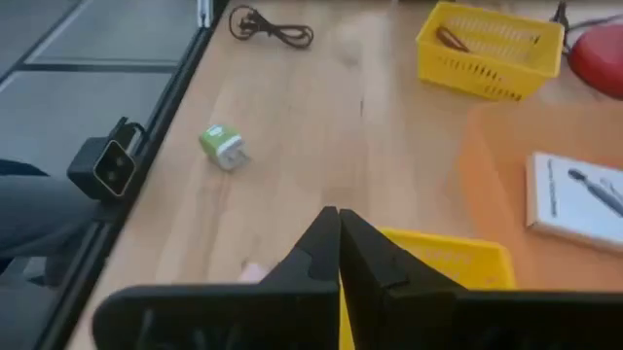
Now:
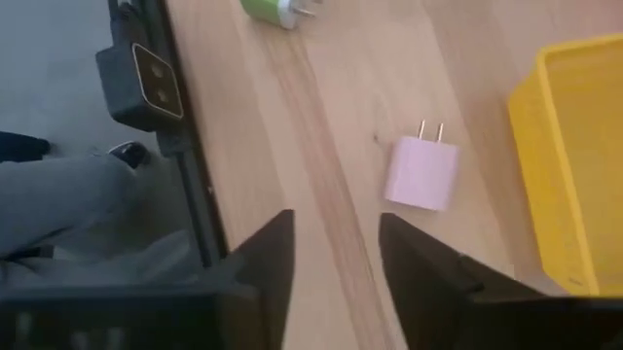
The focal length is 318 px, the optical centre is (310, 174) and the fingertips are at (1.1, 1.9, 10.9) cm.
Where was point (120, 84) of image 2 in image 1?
[86, 155]
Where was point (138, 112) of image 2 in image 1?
[86, 176]
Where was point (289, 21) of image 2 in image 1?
[226, 164]
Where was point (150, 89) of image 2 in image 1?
[103, 168]
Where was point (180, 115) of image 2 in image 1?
[118, 194]
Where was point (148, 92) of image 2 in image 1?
[99, 168]
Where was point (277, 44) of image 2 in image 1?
[214, 178]
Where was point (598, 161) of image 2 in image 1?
out of view
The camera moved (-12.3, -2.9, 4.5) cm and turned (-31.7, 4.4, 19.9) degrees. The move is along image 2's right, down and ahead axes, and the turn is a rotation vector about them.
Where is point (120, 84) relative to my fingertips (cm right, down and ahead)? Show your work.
In image 1: (86, 155)
Lens distortion: small
Corrected for the turn = (86, 155) rotated by (31.7, -4.4, -19.9) degrees = (-12, 57)
Shift in x = -12 − 120 = -132 px
Pixels from centre = -12 − 310 = -322 px
Depth = (focal length × move right − pixels from centre × move ahead) / shift = (318 × (-12.3) − (-322) × 4.5) / (-132) = (-3911.4 − (-1449)) / (-132) = -2462.4 / (-132) = 18.7 cm
Right of the camera ≈ -11.4 cm
Down from the camera ≈ -5.4 cm
Offset = (right, down, depth) − fingertips = (-11.4, -5.4, 18.7) − (1.1, 1.9, 10.9) = (-12.5, -7.3, 7.8) cm
Between the fingers? no
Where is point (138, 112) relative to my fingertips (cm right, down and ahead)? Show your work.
In image 1: (86, 176)
Lens distortion: small
Corrected for the turn = (86, 176) rotated by (31.7, -4.4, -19.9) degrees = (8, 81)
Shift in x = 8 − 138 = -130 px
Pixels from centre = 8 − 310 = -302 px
Depth = (focal length × move right − pixels from centre × move ahead) / shift = (318 × (-12.3) − (-302) × 4.5) / (-130) = (-3911.4 − (-1359)) / (-130) = -2552.4 / (-130) = 19.6 cm
Right of the camera = (x − centre x) × depth / focal length = (138 − 310) × 19.6 / 318 = -10.6 cm
Down from the camera = (y − centre y) × depth / focal length = (112 − 174) × 19.6 / 318 = -3.8 cm
Offset = (right, down, depth) − fingertips = (-10.6, -3.8, 19.6) − (1.1, 1.9, 10.9) = (-11.7, -5.7, 8.7) cm
Between the fingers? no
